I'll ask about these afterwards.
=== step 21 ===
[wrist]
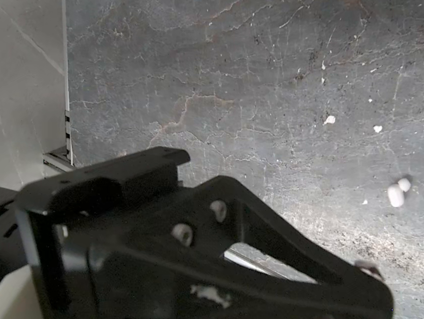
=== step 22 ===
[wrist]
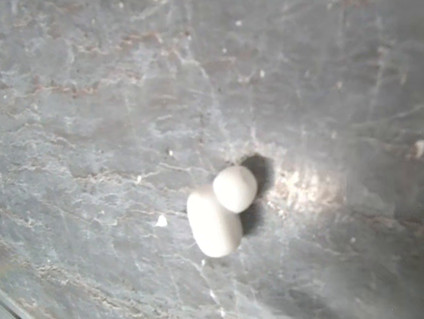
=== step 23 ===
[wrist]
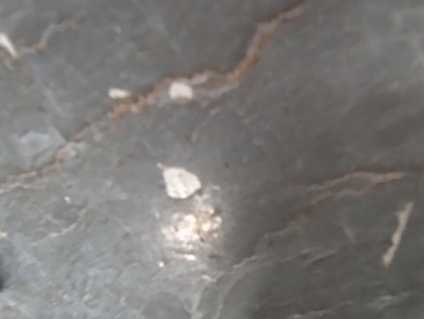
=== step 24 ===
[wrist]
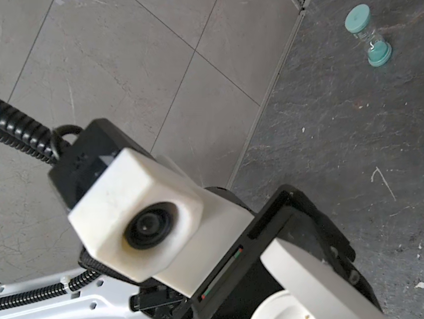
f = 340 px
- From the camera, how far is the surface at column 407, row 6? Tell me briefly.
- About 61.5cm from the camera.
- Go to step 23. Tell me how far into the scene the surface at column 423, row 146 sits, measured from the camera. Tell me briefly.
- Its depth is about 5.5cm.
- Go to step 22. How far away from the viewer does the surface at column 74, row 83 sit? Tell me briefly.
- Close to 14.4cm.
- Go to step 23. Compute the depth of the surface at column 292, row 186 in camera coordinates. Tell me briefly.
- About 6.5cm from the camera.
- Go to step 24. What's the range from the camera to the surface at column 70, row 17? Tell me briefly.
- Its depth is about 69.4cm.
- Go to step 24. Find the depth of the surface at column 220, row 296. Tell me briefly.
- That's 15.0cm.
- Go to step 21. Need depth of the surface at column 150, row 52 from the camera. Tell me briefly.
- Around 52.3cm.
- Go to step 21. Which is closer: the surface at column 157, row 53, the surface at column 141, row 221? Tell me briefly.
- The surface at column 141, row 221 is the nearer one.
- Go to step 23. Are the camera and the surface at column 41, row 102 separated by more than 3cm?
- Yes.
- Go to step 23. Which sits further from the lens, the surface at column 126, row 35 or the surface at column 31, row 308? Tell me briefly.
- The surface at column 31, row 308, it's more distant.
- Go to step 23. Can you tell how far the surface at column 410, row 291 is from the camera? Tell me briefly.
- 6.5cm, roughly.
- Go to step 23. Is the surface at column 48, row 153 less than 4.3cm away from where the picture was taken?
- No.
